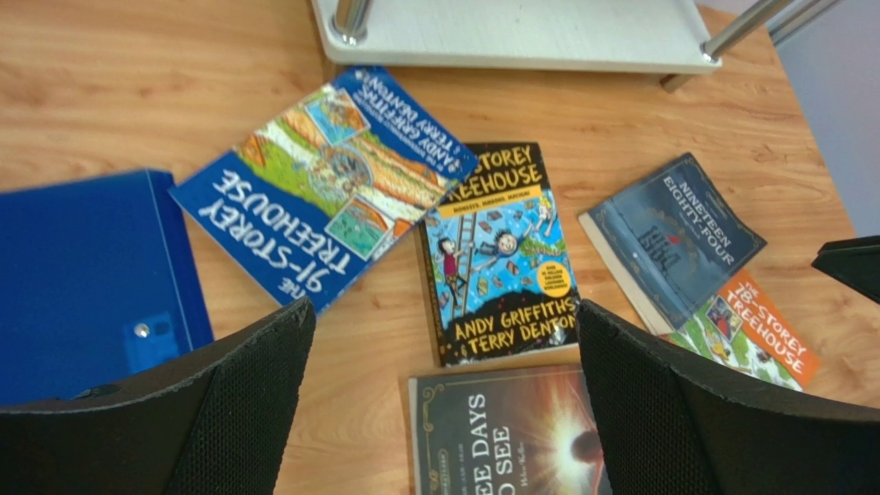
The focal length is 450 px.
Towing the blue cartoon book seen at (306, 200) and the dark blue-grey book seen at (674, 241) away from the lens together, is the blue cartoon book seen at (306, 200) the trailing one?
yes

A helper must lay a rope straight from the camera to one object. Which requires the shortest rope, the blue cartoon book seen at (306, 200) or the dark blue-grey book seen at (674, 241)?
the blue cartoon book

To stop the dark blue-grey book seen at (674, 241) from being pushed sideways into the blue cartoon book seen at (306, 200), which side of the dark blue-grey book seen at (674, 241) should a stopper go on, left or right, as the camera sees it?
left

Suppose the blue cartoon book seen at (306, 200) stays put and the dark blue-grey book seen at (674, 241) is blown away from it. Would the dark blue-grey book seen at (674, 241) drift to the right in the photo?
yes

